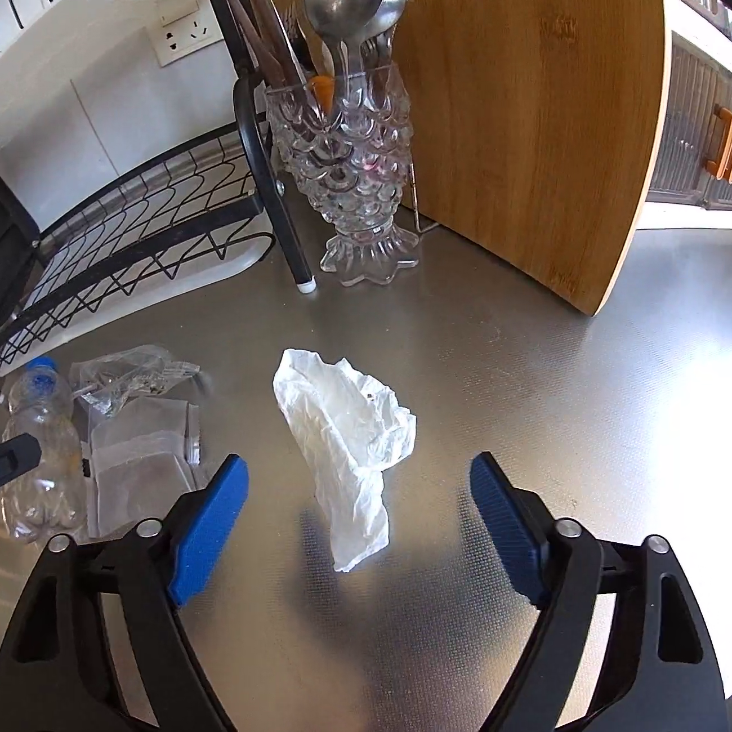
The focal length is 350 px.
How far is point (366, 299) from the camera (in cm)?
20.6
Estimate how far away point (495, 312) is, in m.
0.185
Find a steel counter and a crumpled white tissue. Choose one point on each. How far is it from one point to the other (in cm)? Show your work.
Steel counter: pixel (610, 423), depth ~ 13.6 cm
Crumpled white tissue: pixel (351, 444), depth ~ 13.1 cm
Gap across the image ~ 12.7 cm
Depth gap = 13.6 - 13.1 = 0.5 cm
Straight-line distance = sqrt(gap across the image**2 + depth gap**2) = sqrt(12.7**2 + 0.5**2) = 12.7 cm
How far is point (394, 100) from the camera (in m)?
0.125
